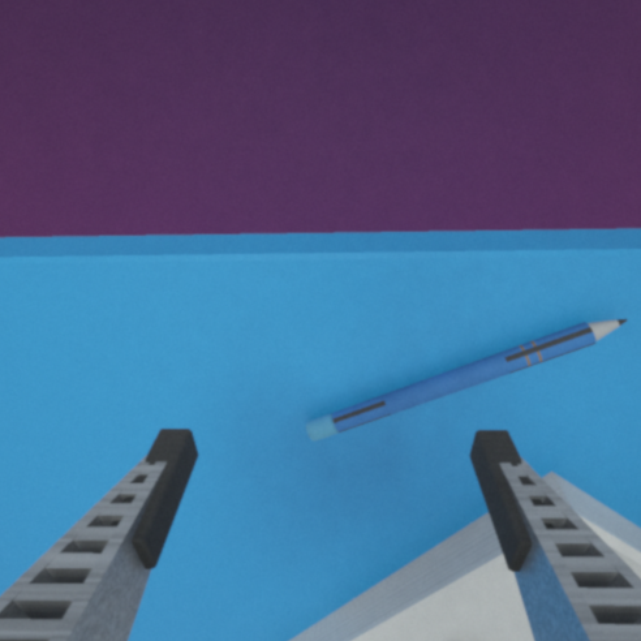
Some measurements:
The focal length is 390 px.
the pen seen at (x=463, y=378) distance to camera: 0.170 m
est. distance the tray seen at (x=460, y=619) to the pen seen at (x=463, y=378): 0.240 m
the tray seen at (x=460, y=619) camera depth: 0.289 m
camera-to-spot at pixel (x=468, y=52) distance: 0.766 m
